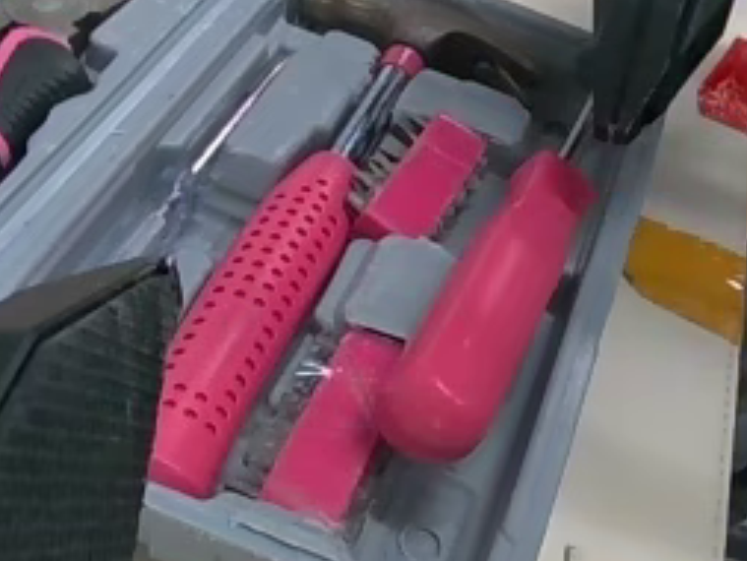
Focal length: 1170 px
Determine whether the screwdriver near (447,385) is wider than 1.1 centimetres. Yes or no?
Yes

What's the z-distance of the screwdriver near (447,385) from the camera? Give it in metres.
0.227 metres

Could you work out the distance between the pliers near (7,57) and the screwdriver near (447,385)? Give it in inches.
5.3 inches

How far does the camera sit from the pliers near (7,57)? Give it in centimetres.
27.5 centimetres

